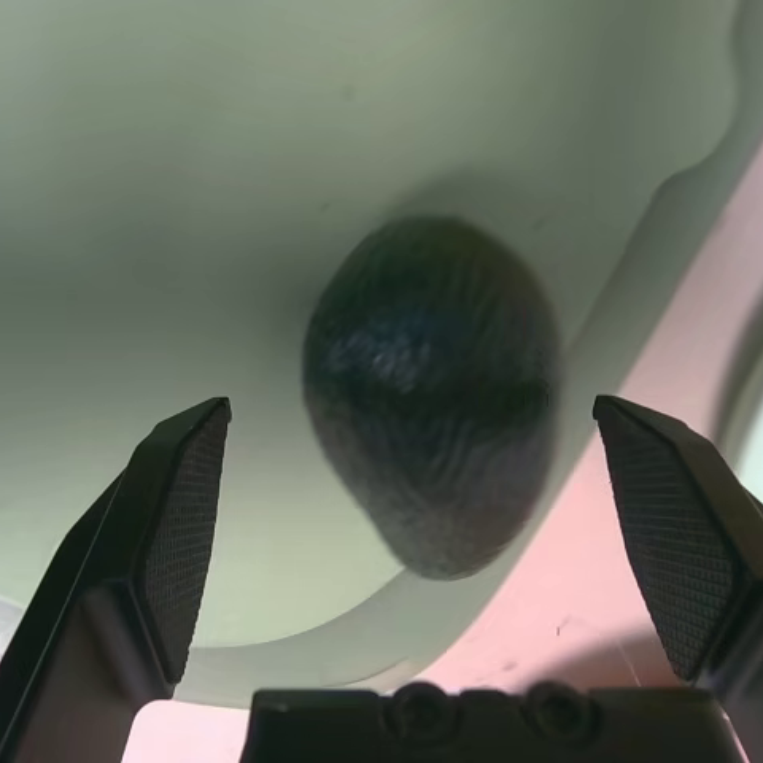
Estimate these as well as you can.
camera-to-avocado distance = 12.6cm.
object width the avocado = 6.3cm.
